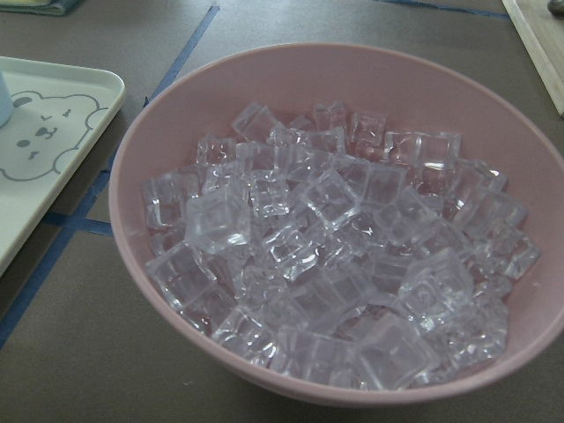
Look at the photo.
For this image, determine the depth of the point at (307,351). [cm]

14.9

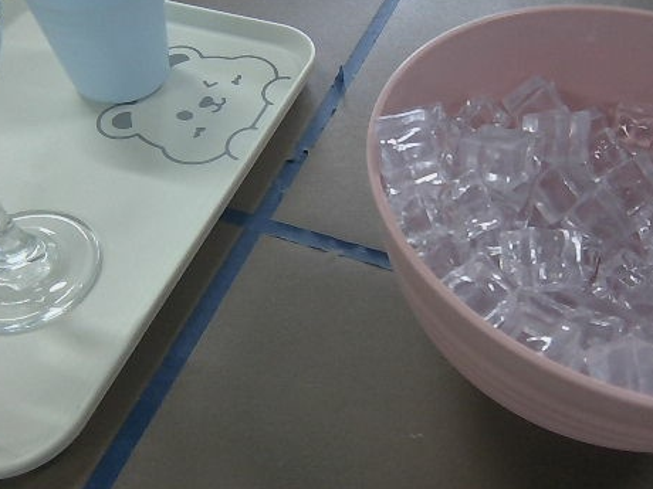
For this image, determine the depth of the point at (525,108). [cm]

29.8

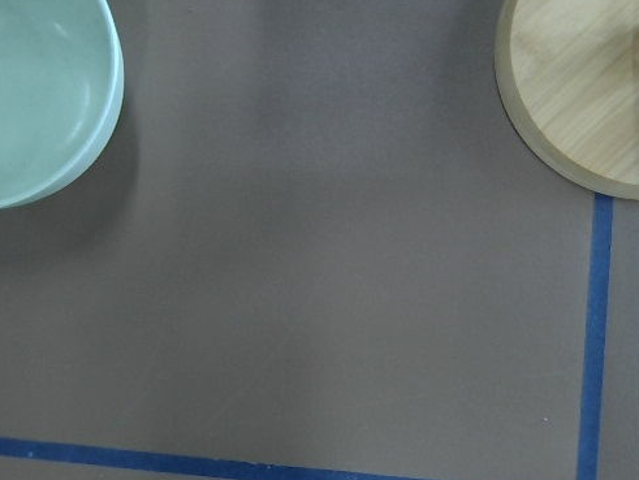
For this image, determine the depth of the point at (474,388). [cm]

31.0

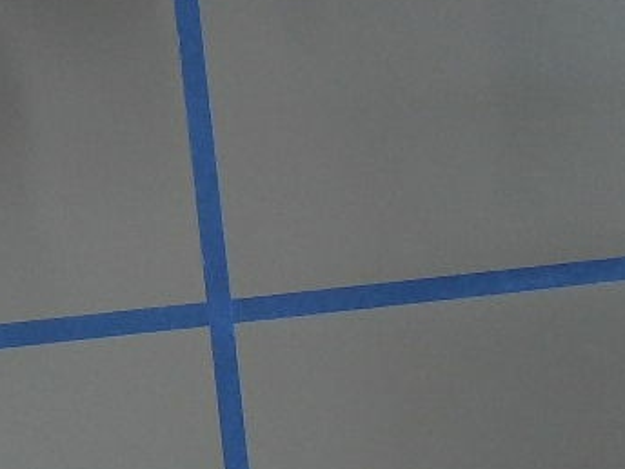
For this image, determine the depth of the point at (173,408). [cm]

33.6

